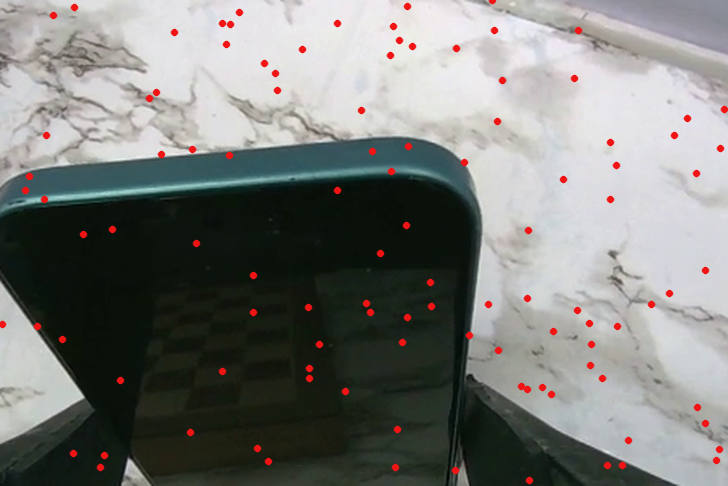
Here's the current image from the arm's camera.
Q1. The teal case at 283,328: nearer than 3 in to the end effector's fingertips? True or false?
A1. true

